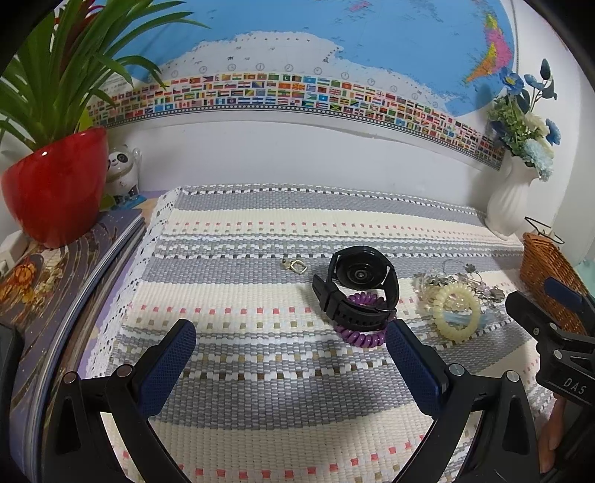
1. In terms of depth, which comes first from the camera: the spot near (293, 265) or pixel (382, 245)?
spot near (293, 265)
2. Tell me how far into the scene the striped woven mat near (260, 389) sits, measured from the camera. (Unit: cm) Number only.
13
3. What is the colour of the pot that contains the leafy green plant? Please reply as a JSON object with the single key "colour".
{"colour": "red"}
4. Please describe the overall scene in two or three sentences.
A striped woven cloth covers a surface on which a black watch and several pieces of jewellery or similar accessories are lying. A potted plant stands on the left, while a vase of flowers and a wicker basket are on the right. A map bordered by rows of national flags is on the wall behind, and dark gripper fingers extend into the foreground.
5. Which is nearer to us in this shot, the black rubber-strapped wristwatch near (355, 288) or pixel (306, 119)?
black rubber-strapped wristwatch near (355, 288)
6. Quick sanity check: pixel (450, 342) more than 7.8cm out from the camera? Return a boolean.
True
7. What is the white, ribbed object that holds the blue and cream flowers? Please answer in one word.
Vase
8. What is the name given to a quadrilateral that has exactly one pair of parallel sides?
A trapezium, or trapezoid
